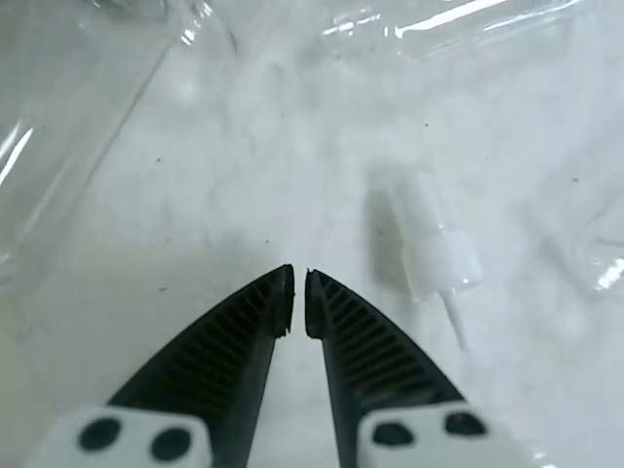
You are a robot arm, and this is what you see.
[request] Work out how far pixel (446, 99) is from the camera's viewpoint.
[reply] 17.1 centimeters.
[request] Check if pixel (290, 355) is closer to camera than pixel (328, 297).
[reply] No.
[request] How far off is pixel (290, 143) from whoever took this picture?
[reply] 15.8 centimeters.
[request] distance camera pixel (40, 407)
[reply] 13.5 centimeters.
